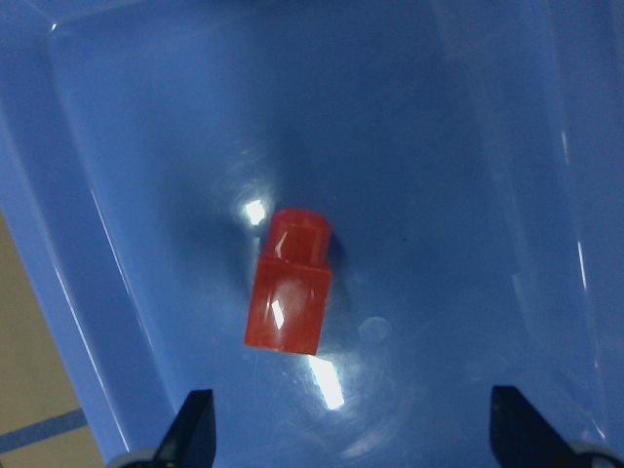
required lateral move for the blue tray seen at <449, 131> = right
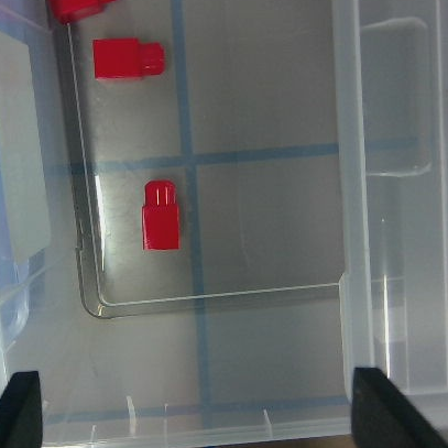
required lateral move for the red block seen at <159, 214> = left
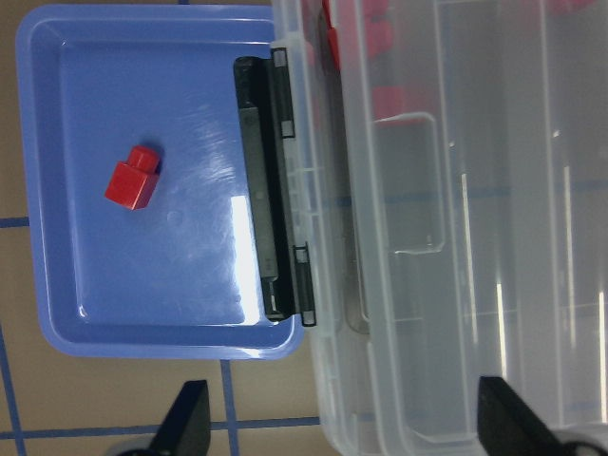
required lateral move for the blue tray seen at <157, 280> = left
